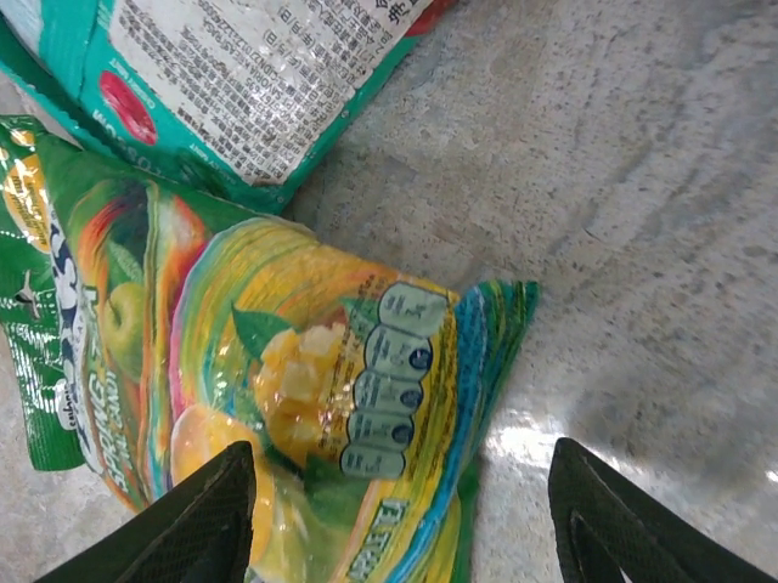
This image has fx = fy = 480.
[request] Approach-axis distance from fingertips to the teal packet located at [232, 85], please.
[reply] 3 centimeters
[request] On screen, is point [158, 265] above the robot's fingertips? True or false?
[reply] true
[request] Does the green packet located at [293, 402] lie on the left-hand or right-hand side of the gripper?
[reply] left
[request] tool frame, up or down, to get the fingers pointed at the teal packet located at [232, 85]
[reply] up
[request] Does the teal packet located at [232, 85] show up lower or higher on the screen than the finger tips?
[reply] higher
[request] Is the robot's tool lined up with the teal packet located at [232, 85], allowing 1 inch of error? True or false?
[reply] false
